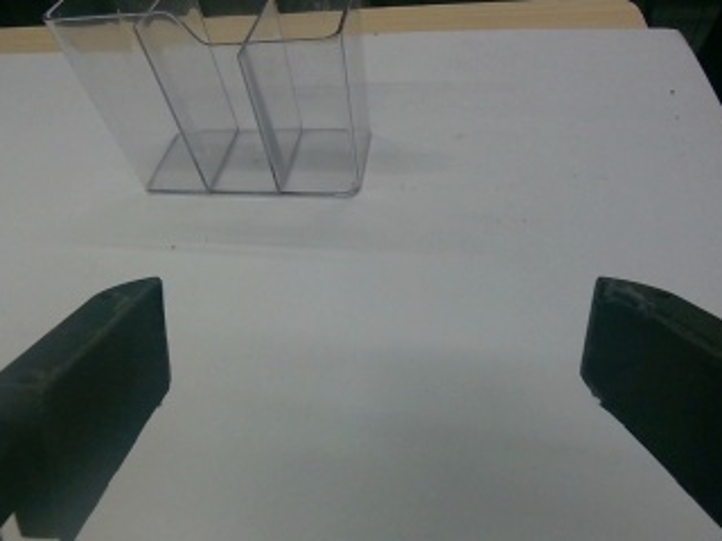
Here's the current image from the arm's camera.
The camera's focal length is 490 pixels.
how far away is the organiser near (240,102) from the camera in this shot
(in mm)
215mm.
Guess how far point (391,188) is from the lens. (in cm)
About 26.2cm.
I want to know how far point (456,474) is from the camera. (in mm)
Its depth is about 170mm.
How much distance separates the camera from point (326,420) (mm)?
That's 186mm.
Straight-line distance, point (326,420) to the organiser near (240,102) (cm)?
approx 14.1cm
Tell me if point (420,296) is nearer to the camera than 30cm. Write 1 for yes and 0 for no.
1
